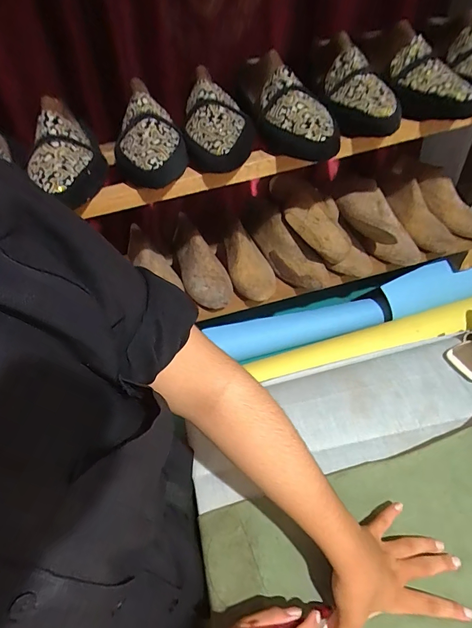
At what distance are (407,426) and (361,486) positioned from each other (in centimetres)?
11.4

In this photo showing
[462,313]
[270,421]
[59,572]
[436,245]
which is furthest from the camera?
[462,313]

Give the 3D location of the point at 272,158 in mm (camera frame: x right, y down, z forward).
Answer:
(44, -184, 436)

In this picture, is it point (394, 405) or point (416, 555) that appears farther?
point (394, 405)

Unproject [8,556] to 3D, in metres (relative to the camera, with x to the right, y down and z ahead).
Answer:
(-0.103, 0.110, 0.167)

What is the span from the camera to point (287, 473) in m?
0.322

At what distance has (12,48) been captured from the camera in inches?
23.03

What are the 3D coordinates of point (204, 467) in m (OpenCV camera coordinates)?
(-0.042, 0.202, 0.484)

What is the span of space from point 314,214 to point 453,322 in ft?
1.152

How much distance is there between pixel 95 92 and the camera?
0.651 m

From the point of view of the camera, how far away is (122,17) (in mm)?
565

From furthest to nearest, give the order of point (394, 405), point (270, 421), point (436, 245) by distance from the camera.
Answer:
point (436, 245) → point (394, 405) → point (270, 421)

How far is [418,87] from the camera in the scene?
458 millimetres

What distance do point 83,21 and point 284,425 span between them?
67.4 centimetres

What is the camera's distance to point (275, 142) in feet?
1.420

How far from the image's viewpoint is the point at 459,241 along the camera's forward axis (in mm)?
680

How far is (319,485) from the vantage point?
338 millimetres

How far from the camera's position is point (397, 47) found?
0.478 metres

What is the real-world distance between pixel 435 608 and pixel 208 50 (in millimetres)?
780

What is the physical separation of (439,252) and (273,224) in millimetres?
299

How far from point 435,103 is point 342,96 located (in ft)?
0.358

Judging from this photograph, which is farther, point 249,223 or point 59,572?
point 249,223

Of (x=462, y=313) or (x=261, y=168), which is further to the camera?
(x=462, y=313)
